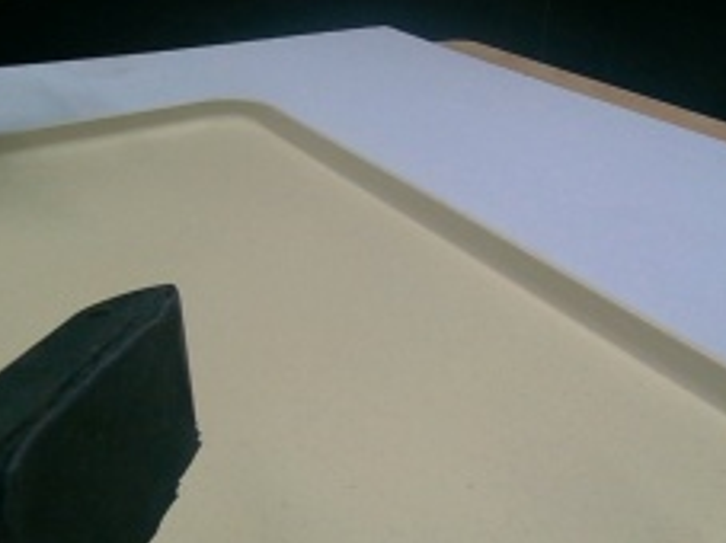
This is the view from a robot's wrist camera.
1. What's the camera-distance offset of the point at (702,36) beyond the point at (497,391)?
118.4 centimeters
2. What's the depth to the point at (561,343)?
23.7 centimeters
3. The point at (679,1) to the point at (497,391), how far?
145.7 centimeters
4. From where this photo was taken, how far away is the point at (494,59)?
65.8 centimeters
